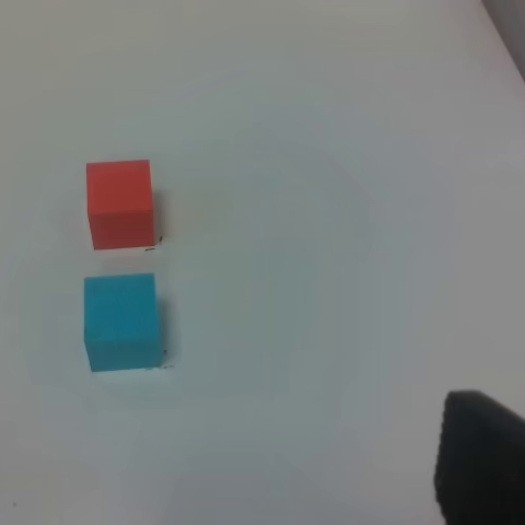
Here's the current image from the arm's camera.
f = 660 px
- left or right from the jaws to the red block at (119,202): left
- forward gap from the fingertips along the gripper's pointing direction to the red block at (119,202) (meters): 0.288
